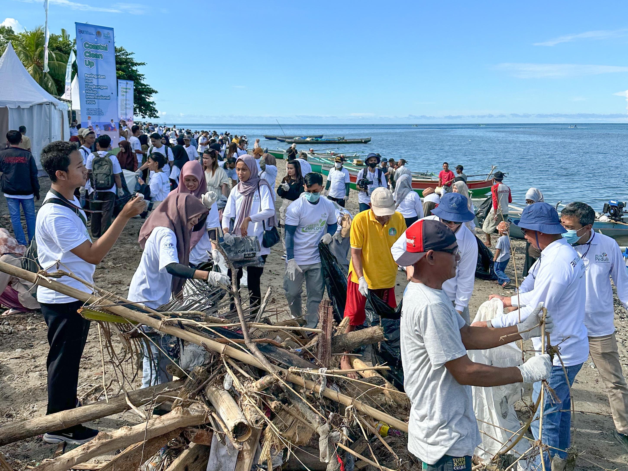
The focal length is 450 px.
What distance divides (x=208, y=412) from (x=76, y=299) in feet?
3.75

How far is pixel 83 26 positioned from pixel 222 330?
12.4 m

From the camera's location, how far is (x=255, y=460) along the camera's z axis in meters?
2.50

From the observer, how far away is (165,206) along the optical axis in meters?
3.37

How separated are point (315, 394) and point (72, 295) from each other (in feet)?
4.81

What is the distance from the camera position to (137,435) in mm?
2344

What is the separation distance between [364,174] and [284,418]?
8.89 m

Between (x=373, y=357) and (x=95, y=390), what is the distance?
7.83 feet

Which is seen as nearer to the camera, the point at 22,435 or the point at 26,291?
the point at 22,435

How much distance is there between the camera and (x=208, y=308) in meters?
2.94

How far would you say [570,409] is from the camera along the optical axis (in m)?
3.15

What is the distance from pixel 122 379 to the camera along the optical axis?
427 centimetres

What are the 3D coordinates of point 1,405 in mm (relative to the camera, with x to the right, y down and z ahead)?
(-2558, 1392, 3701)

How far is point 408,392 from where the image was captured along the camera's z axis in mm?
2096

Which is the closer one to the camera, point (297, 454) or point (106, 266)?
point (297, 454)

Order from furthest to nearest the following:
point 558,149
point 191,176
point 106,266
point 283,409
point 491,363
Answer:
1. point 558,149
2. point 106,266
3. point 191,176
4. point 491,363
5. point 283,409

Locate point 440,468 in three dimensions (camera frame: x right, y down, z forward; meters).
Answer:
(0.56, 1.03, 1.99)

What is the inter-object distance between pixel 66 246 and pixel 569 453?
11.9 feet

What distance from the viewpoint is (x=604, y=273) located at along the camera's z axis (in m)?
3.46

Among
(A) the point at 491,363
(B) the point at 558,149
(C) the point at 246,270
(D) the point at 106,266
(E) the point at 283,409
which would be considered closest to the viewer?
(E) the point at 283,409

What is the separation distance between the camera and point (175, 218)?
10.8ft

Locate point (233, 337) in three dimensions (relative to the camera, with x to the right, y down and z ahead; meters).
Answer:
(-0.48, 0.61, 2.72)

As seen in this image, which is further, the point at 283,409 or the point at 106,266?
the point at 106,266
